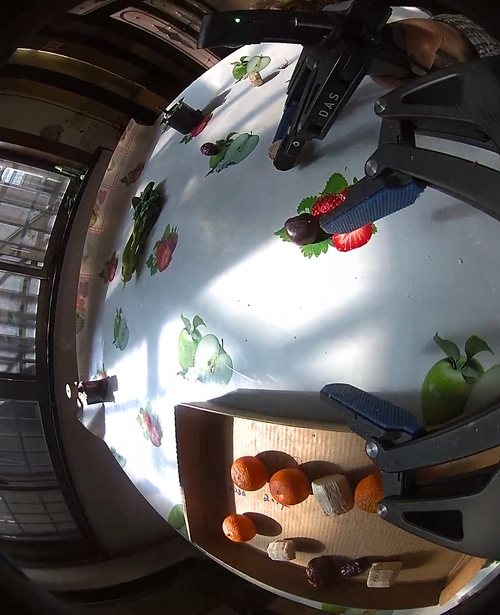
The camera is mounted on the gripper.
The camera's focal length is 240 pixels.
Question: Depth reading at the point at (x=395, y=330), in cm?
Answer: 13.7 cm

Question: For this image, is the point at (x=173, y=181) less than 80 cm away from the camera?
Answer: yes

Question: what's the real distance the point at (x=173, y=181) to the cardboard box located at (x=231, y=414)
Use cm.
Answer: 37.5 cm

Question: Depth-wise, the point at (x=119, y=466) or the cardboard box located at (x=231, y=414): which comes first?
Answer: the cardboard box located at (x=231, y=414)

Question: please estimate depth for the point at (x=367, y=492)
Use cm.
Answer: 10.3 cm

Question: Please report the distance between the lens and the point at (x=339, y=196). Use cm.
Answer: 17.1 cm

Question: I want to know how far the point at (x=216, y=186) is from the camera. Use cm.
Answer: 26.7 cm

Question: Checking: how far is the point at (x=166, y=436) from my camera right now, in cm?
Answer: 27.6 cm

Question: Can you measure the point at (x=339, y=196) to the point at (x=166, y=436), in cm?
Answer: 34.8 cm

